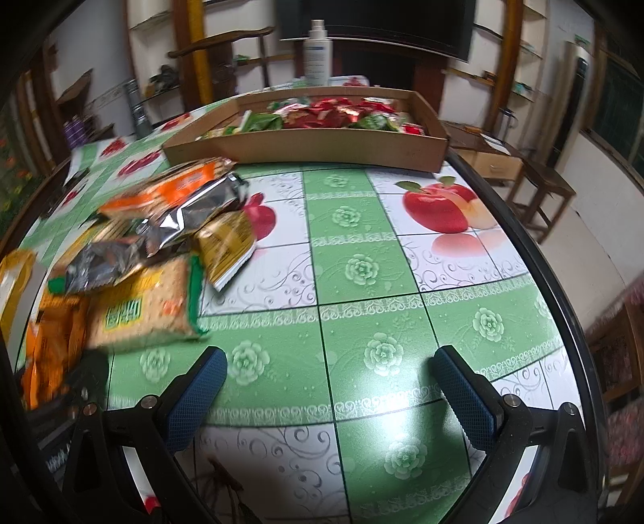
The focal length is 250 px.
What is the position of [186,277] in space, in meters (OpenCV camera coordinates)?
(-0.078, 0.000, 0.120)

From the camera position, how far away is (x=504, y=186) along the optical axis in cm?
151.1

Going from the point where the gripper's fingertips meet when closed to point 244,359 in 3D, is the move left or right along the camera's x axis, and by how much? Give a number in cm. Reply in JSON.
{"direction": "left", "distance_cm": 4.3}

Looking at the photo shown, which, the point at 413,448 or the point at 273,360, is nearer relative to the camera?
the point at 413,448

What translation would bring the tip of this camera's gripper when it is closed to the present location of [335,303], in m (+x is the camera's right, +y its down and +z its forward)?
(0.003, -0.023, 0.003)

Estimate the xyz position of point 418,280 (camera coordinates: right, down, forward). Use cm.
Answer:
(5.4, 0.2, 14.1)

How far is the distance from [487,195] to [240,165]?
248mm

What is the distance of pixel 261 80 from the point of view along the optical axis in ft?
3.577

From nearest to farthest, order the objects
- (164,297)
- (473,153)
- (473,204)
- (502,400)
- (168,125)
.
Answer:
(502,400), (164,297), (473,204), (168,125), (473,153)

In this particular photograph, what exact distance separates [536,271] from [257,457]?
0.704 feet

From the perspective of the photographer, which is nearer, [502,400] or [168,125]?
[502,400]

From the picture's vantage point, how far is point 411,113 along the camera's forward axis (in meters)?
0.293

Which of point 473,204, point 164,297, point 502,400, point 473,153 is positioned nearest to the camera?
point 502,400

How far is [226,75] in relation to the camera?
28.08 inches

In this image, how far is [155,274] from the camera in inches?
4.70

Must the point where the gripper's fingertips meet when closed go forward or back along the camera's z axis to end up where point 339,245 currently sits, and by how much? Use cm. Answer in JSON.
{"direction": "forward", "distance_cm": 2.8}

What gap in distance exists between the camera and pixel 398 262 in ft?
0.488

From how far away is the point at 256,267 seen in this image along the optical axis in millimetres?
147

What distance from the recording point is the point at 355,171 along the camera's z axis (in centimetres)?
21.4

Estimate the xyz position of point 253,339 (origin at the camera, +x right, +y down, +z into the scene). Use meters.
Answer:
(-0.038, 0.031, 0.120)

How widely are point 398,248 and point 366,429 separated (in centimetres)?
10.9

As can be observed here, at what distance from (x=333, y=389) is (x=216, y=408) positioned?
0.186 feet

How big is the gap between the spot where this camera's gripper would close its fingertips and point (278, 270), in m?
0.054

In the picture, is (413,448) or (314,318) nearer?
(413,448)

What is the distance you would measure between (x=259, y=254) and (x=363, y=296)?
0.230ft

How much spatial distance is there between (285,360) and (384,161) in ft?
0.609

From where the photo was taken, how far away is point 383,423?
0.094 m
